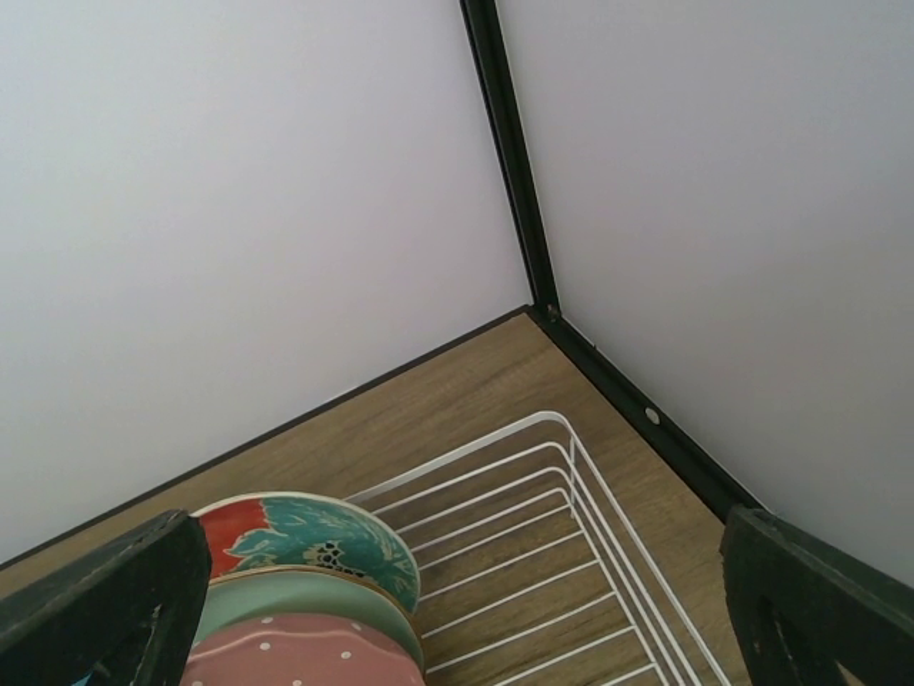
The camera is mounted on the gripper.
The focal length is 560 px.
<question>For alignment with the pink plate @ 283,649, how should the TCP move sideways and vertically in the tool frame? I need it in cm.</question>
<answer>10.8 centimetres left and 24.1 centimetres down</answer>
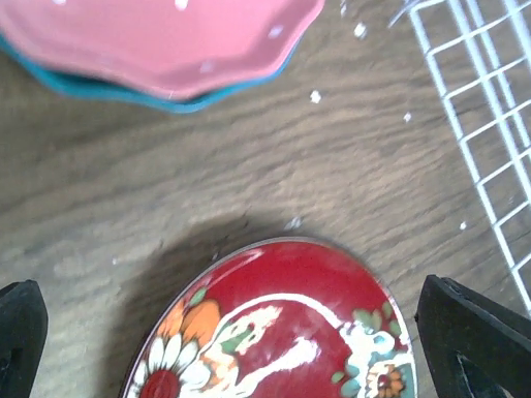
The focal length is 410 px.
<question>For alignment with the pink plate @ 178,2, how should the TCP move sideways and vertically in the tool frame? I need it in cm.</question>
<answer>2.3 centimetres left and 5.8 centimetres up</answer>
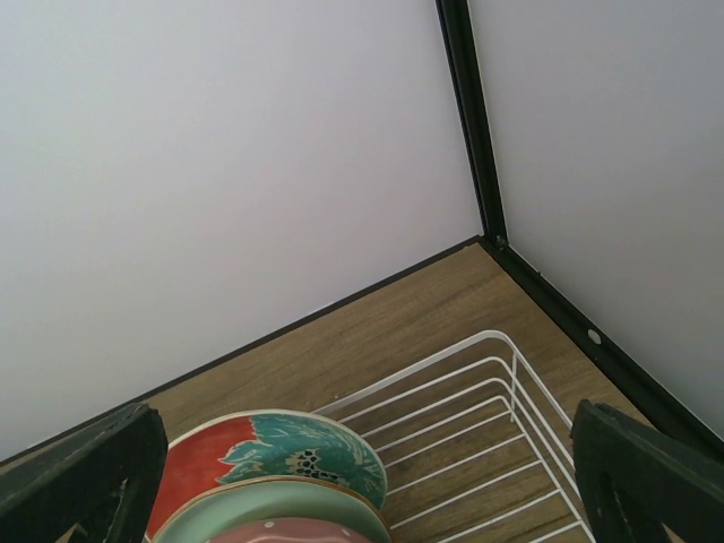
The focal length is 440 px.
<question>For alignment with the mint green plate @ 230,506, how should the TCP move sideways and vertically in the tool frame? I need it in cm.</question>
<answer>9.9 centimetres left and 22.1 centimetres down</answer>
